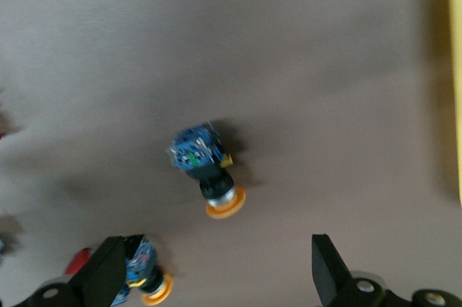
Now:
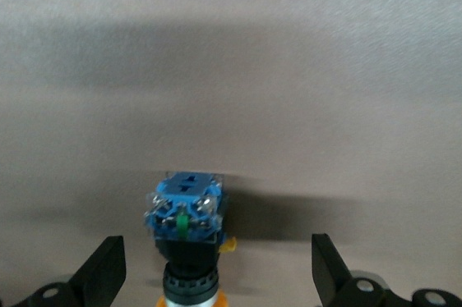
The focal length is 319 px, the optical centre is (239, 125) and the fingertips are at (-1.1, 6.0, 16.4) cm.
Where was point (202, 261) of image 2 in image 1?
[214, 174]
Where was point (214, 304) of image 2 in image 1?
[236, 193]
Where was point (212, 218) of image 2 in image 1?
[205, 151]
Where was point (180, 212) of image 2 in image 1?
[188, 152]
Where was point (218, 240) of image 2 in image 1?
[216, 161]
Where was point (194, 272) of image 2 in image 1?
[213, 181]
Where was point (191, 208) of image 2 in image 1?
[192, 149]
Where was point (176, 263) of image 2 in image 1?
[201, 179]
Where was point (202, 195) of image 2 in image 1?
[195, 140]
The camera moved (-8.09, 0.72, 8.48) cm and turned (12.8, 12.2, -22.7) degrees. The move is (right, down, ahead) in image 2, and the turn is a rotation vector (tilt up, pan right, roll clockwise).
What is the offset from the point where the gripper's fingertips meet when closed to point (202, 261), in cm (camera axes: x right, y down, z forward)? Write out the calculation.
In image 1: (214, 174)
Lens distortion: small
Corrected for the turn = (214, 174) rotated by (-12.8, -12.2, 22.7) degrees = (107, 224)
Shift in x = 107 - 202 = -95 px
Pixels from centre = 107 - 239 = -132 px
Depth = (focal length * move right - pixels from centre * move ahead) / shift = (319 * (-8.09) - (-132) * 8.48) / (-95) = (-2580.71 - (-1119.36)) / (-95) = -1461.35 / (-95) = 15.4 cm
Right of the camera = (x - centre x) * depth / focal length = (202 - 239) * 15.4 / 319 = -1.8 cm
Down from the camera = (y - centre y) * depth / focal length = (261 - 125) * 15.4 / 319 = 6.6 cm
From the fingertips = (right, down, depth) - fingertips = (-1.8, 6.6, 15.4) - (-1.1, 6.0, 16.4) = (-0.7, 0.6, -1.0) cm
Between the fingers? yes
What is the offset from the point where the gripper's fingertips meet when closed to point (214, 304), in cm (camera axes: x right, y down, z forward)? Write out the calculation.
In image 1: (236, 193)
Lens distortion: small
Corrected for the turn = (236, 193) rotated by (-12.8, -12.2, 22.7) degrees = (121, 253)
Shift in x = 121 - 214 = -93 px
Pixels from centre = 121 - 239 = -118 px
Depth = (focal length * move right - pixels from centre * move ahead) / shift = (319 * (-8.09) - (-118) * 8.48) / (-93) = (-2580.71 - (-1000.64)) / (-93) = -1580.07 / (-93) = 17.0 cm
Right of the camera ~ -1.4 cm
Down from the camera ~ 9.7 cm
From the fingertips = (right, down, depth) - fingertips = (-1.4, 9.7, 17.0) - (-1.1, 6.0, 16.4) = (-0.3, 3.7, 0.6) cm
Between the fingers? no
